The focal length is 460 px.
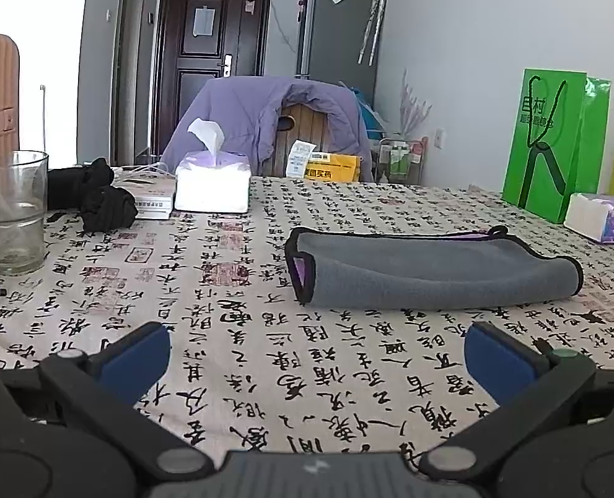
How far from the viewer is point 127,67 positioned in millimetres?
3854

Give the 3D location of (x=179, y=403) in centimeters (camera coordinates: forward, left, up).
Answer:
(26.3, 7.7, -9.5)

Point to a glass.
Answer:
[11,212]

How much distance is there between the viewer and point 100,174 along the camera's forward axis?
22.00 inches

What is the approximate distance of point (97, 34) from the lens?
2.708m

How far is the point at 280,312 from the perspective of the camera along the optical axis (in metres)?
0.387

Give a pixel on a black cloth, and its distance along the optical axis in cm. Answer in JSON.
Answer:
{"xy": [101, 197], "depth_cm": 51.1}

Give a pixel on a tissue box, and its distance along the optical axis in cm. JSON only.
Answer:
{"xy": [212, 181], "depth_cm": 61.1}

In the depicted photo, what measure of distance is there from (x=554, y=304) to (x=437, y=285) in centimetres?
14.2

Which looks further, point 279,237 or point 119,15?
point 119,15

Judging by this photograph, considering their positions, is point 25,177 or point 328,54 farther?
point 328,54

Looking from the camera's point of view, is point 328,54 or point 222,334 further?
point 328,54

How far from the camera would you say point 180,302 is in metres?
0.384

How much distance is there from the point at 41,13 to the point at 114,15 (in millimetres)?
814

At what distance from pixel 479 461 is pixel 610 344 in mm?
389

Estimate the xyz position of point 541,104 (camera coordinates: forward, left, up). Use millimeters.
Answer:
(758, -440, 265)

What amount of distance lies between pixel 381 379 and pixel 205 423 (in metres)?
0.124

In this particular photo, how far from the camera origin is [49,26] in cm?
232.4

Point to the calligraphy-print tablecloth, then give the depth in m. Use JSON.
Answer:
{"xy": [321, 388], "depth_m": 0.293}

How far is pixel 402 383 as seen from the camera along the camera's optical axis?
303 millimetres

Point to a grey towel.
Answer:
(429,271)

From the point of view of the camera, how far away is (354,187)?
0.856 meters
